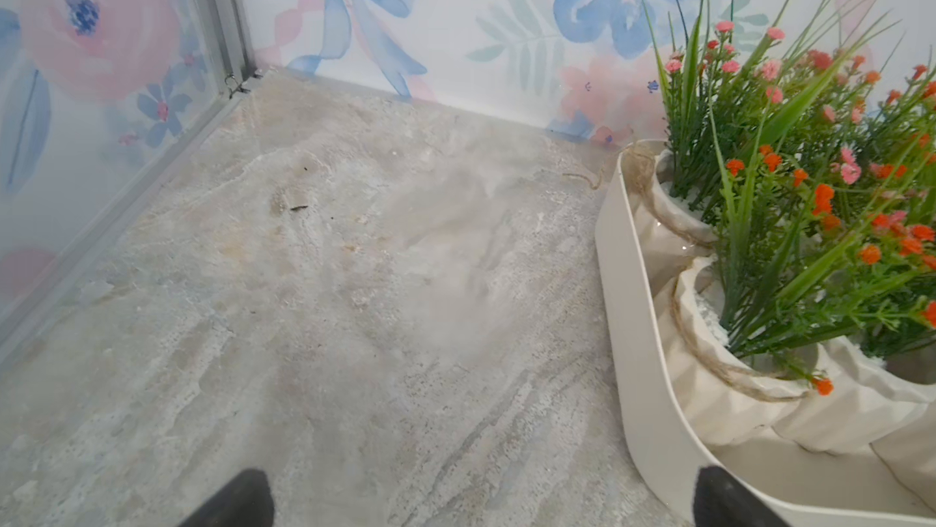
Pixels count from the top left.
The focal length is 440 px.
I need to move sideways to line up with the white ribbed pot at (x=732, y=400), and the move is 12.8 centimeters right.
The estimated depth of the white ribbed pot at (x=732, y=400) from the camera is 22.5 centimeters.
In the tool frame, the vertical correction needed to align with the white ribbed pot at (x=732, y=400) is 8.3 centimeters down.
